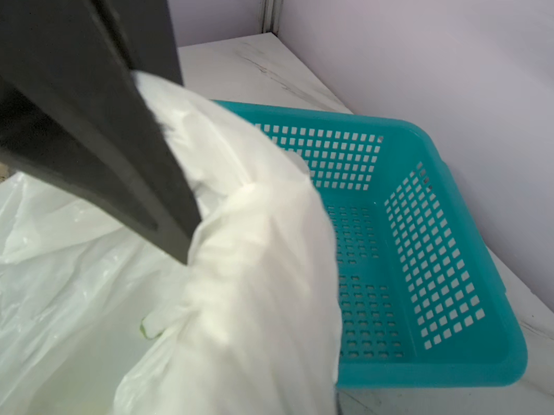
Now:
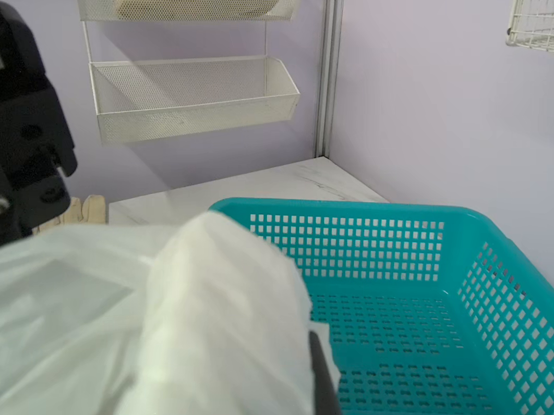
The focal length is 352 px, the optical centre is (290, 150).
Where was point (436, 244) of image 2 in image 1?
[371, 156]
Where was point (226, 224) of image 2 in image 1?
moved
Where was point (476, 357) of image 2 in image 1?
[388, 268]
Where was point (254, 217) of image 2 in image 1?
hidden
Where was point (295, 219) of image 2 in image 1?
hidden
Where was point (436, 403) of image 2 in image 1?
[344, 311]
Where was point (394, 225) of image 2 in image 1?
[331, 136]
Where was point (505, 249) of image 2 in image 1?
[438, 175]
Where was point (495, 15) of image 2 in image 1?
out of view
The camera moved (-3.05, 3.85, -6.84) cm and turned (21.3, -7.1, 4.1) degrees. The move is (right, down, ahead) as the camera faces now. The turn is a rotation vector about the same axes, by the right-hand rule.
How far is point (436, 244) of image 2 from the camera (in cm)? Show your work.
Match in image 1: (371, 156)
Lens distortion: small, but non-square pixels can throw off triangulation
Estimated depth ≈ 45.7 cm
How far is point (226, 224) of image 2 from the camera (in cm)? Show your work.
Match in image 1: it moved, so can't triangulate
Estimated depth ≈ 8.1 cm
